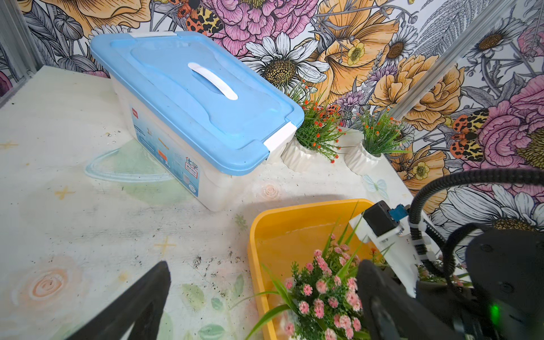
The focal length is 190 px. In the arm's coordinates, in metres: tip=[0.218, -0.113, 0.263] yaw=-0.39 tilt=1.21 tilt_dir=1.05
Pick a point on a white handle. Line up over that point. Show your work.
White handle: at (203, 71)
Spot straight below the gripper: (207, 320)
Offset right in the picture ≈ -0.091 m
Offset up in the picture ≈ 0.322 m
Picture right, in the arm's axes = (cos(yaw), sin(yaw)) = (cos(-0.39), sin(-0.39)) = (0.925, -0.380)
Picture up, in the arm's axes = (-sin(yaw), cos(yaw)) = (0.380, 0.925)
Move = offset right * picture right + offset up * picture up = -0.091 * (0.925, -0.380) + 0.322 * (0.380, 0.925) = (0.038, 0.332) m
New position = tip + move = (0.218, -0.113) + (0.038, 0.332) = (0.256, 0.219) m
Length of the move = sqrt(0.038^2 + 0.332^2) = 0.334 m
Lined up before moving (within 0.02 m)? 0.334 >= 0.02, so no
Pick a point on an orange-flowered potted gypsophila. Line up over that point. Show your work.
Orange-flowered potted gypsophila: at (314, 140)
Spot straight below the gripper: (207, 320)
Offset right in the picture ≈ 0.180 m
Offset up in the picture ≈ 0.323 m
Picture right, in the arm's axes = (cos(yaw), sin(yaw)) = (cos(-0.39), sin(-0.39)) = (0.925, -0.380)
Picture up, in the arm's axes = (-sin(yaw), cos(yaw)) = (0.380, 0.925)
Move = offset right * picture right + offset up * picture up = 0.180 * (0.925, -0.380) + 0.323 * (0.380, 0.925) = (0.289, 0.230) m
New position = tip + move = (0.218, -0.113) + (0.289, 0.230) = (0.507, 0.117) m
Length of the move = sqrt(0.289^2 + 0.230^2) = 0.369 m
Lined up before moving (within 0.02 m)? 0.369 >= 0.02, so no
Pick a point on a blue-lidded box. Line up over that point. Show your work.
Blue-lidded box: at (212, 119)
Spot straight below the gripper: (207, 320)
Offset right in the picture ≈ -0.053 m, ignoring height (the point only appears right of the landing spot because of the viewpoint)
Offset up in the picture ≈ 0.207 m
Picture right, in the arm's axes = (cos(yaw), sin(yaw)) = (cos(-0.39), sin(-0.39)) = (0.925, -0.380)
Picture up, in the arm's axes = (-sin(yaw), cos(yaw)) = (0.380, 0.925)
Move = offset right * picture right + offset up * picture up = -0.053 * (0.925, -0.380) + 0.207 * (0.380, 0.925) = (0.030, 0.212) m
New position = tip + move = (0.218, -0.113) + (0.030, 0.212) = (0.248, 0.099) m
Length of the move = sqrt(0.030^2 + 0.212^2) = 0.214 m
Lined up before moving (within 0.02 m)? 0.214 >= 0.02, so no
